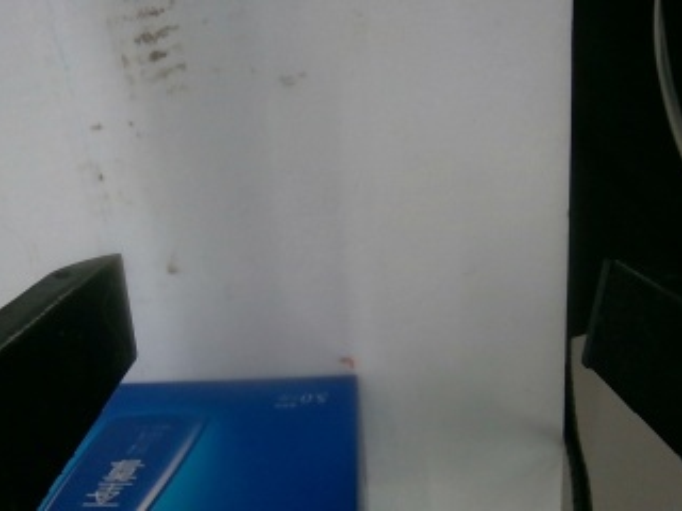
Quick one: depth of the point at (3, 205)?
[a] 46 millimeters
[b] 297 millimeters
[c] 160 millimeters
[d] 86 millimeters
[b]
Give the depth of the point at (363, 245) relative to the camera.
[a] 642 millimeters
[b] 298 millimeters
[b]
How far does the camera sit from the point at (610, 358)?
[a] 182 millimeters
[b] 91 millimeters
[b]
